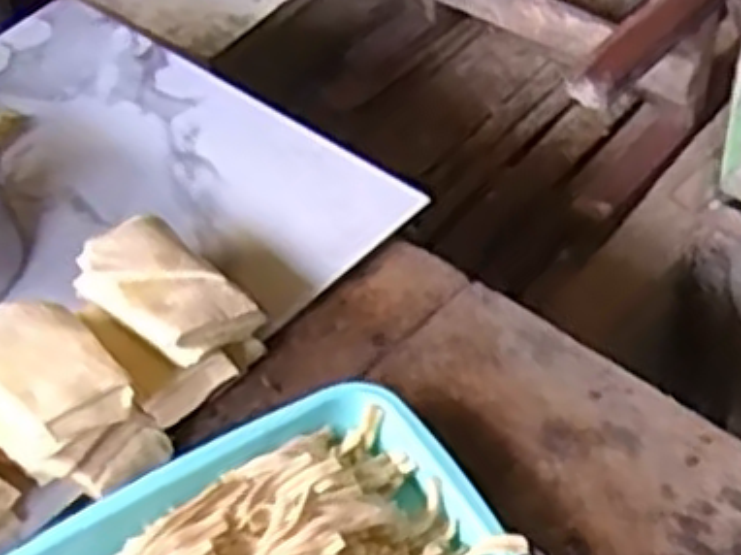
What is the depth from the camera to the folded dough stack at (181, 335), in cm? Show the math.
Opposite edges: (101, 233), (223, 386)
Actual span across the view ~ 13.9 cm
Apparent span = sqrt((223 - 101)**2 + (386 - 233)**2) = 196 px
Focal length ~ 1200 px
Depth = focal length * actual span / apparent span = 1200 * 13.9 / 196 = 85.1 cm
